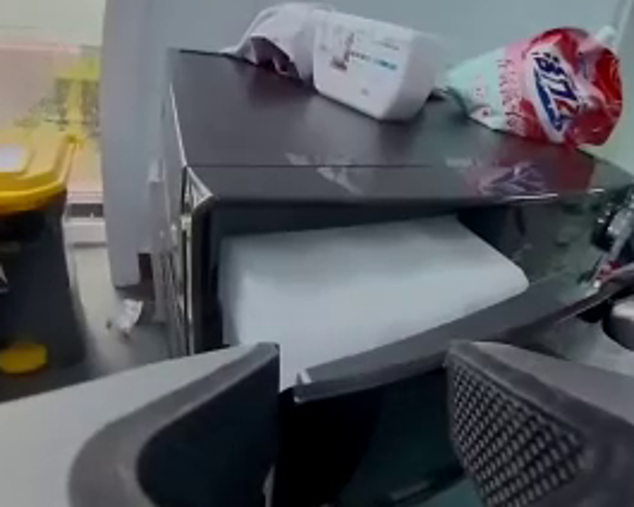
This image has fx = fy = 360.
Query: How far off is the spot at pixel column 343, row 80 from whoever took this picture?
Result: 35.3cm.
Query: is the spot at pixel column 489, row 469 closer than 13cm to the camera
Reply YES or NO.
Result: YES.
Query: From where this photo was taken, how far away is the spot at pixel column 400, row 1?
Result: 92.4cm.
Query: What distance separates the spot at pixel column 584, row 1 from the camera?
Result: 117.3cm.
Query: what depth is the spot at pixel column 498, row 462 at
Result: 7.6cm.
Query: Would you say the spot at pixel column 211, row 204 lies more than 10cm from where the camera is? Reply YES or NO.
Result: YES.
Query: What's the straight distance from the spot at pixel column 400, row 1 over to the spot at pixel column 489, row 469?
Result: 121.2cm.
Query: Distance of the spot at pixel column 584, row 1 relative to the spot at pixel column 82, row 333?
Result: 245.8cm.
